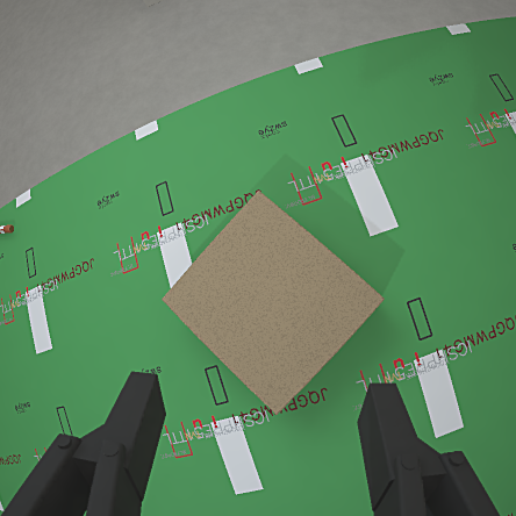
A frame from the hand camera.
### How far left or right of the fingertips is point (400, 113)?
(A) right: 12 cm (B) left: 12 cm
(A)

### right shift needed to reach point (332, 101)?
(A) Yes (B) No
(A)

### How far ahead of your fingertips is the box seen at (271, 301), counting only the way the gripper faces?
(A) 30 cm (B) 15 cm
(B)

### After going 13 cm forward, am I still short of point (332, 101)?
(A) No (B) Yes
(B)

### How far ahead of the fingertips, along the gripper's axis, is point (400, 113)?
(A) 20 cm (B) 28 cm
(B)

